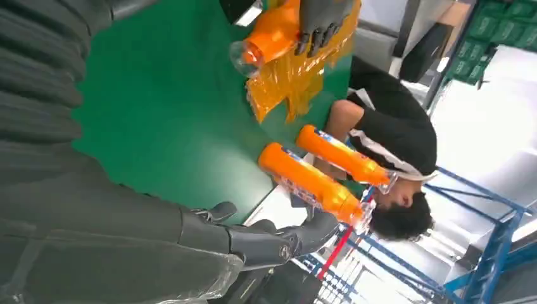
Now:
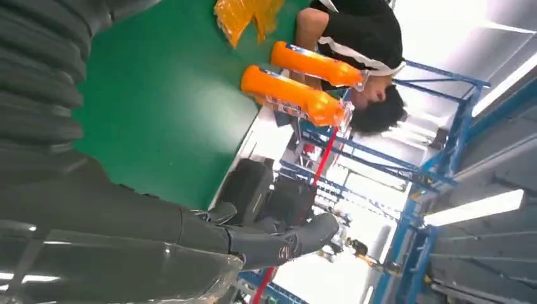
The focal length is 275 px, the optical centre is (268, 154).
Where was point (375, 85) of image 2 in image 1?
[403, 189]
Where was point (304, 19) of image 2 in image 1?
[338, 109]
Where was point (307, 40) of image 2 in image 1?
[338, 129]
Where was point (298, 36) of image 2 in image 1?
[329, 124]
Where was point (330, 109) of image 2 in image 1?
[348, 206]
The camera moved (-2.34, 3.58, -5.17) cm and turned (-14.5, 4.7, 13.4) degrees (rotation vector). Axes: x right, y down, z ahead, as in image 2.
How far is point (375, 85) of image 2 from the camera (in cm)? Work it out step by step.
Match in image 1: (403, 189)
Lens distortion: small
Without the rotation = (403, 189) rotated by (14.5, -4.7, -13.4) degrees = (374, 91)
Parallax in y = 91 − 85 = 6 px, too small to triangulate
Depth ≈ 113.1 cm
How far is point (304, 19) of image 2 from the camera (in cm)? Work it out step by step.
Match in image 1: (338, 109)
Lens distortion: small
Without the rotation = (338, 109) rotated by (14.5, -4.7, -13.4) degrees = (298, 21)
Parallax in x = 298 − 304 = -6 px, too small to triangulate
Depth ≈ 90.7 cm
